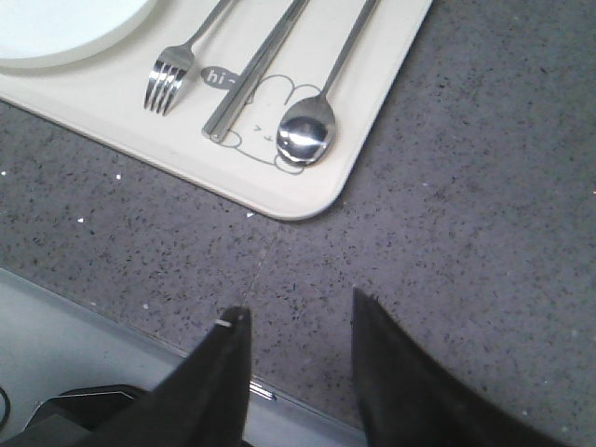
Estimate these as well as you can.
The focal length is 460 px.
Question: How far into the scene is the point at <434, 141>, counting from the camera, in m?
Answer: 0.305 m.

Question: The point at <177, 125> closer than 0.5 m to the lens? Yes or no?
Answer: Yes.

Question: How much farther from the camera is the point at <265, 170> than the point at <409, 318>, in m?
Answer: 0.039 m.

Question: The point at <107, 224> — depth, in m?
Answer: 0.278 m.

